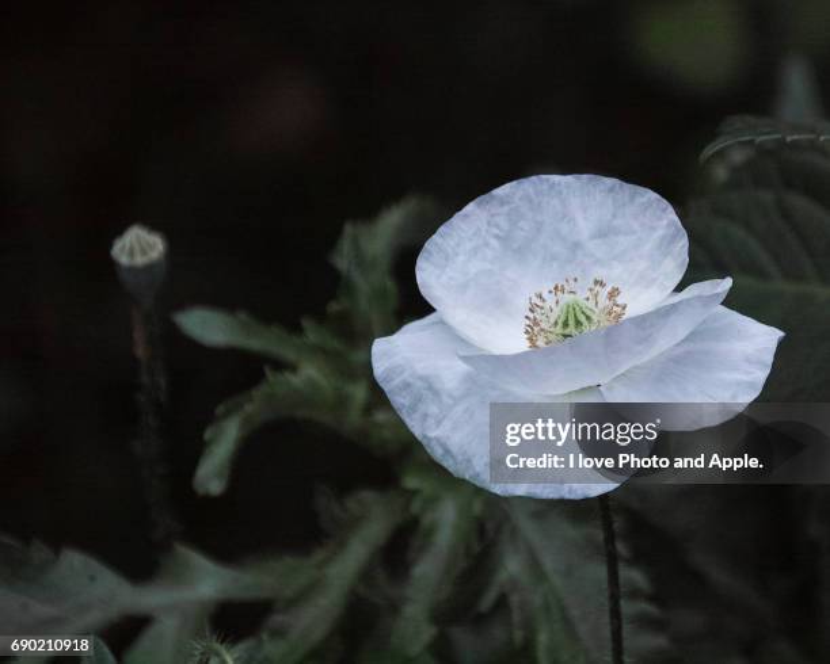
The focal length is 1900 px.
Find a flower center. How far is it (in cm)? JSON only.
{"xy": [571, 312], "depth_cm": 32.3}
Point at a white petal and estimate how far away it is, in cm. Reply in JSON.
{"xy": [548, 251], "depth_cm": 32.1}
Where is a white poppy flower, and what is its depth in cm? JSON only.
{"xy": [559, 317], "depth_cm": 32.5}
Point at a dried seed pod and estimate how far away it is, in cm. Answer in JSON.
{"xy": [140, 262], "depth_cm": 35.6}
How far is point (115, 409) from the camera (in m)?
0.468
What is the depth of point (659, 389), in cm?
29.9
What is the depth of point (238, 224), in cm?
48.9
